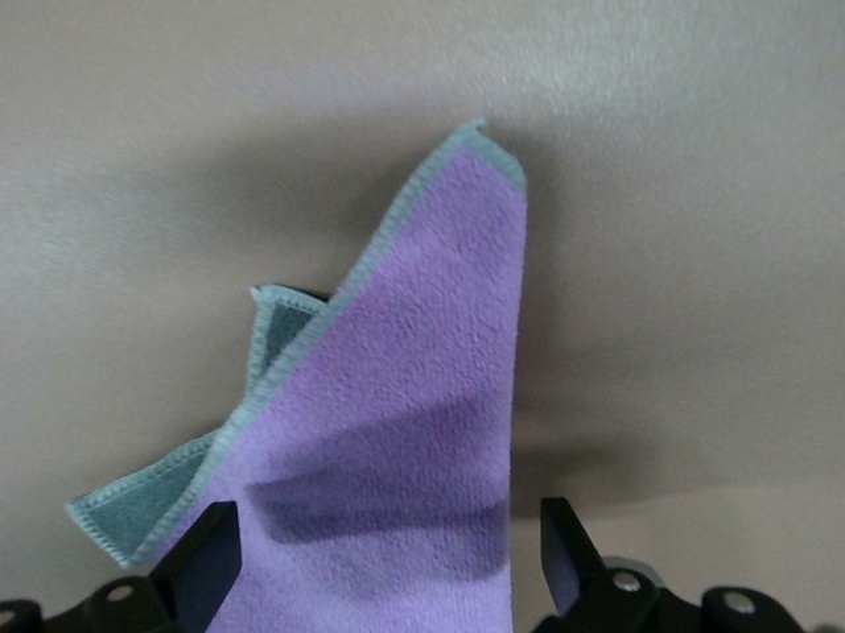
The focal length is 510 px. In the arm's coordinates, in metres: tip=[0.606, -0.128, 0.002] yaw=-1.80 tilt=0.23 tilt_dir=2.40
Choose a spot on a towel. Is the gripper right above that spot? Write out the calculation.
Towel: at (362, 454)
Going straight down, the gripper lands at: (392, 504)
Offset right in the image: about -0.006 m
Offset up in the image: about 0.025 m
Image right, in the arm's axes = (cos(yaw), sin(yaw)) = (cos(-1.80), sin(-1.80)) = (-0.227, -0.974)
Image up, in the arm's axes = (-sin(yaw), cos(yaw)) = (0.974, -0.227)
Move = offset right * image right + offset up * image up = -0.006 * (-0.227, -0.974) + 0.025 * (0.974, -0.227) = (0.026, 0.000) m
Target = tip + move = (0.606, -0.128) + (0.026, 0.000) = (0.632, -0.128) m
Distance to move = sqrt(0.026^2 + 0.000^2) = 0.026 m
Lined up (within 0.02 m)? 0.026 >= 0.02, so no
